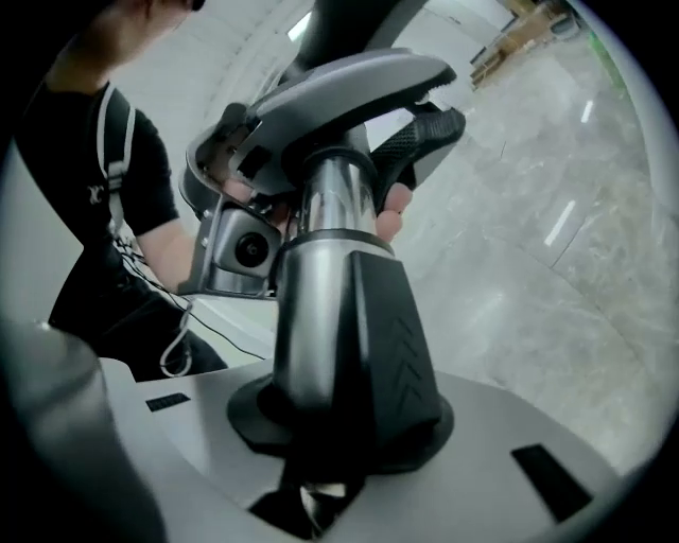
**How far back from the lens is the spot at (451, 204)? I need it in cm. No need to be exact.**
About 78 cm.

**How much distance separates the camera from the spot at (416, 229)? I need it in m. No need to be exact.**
Somewhere near 1.07 m.

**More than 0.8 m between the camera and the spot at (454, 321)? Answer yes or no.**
no

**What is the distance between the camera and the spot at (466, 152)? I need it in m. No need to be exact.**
Its depth is about 0.87 m.

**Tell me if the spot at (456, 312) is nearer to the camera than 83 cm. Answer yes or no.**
yes

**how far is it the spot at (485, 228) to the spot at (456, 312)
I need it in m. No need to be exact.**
About 0.34 m, straight-line.

